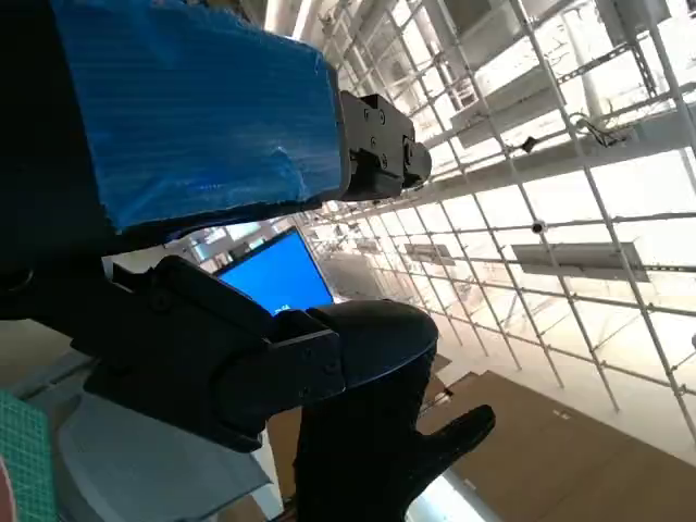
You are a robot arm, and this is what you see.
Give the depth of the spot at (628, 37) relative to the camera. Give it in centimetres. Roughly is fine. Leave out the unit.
203
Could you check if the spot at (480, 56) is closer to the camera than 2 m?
nope
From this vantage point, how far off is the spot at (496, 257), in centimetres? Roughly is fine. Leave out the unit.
401
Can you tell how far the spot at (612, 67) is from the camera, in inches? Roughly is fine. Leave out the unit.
86
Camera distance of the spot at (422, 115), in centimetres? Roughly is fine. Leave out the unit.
387
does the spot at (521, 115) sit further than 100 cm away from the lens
yep
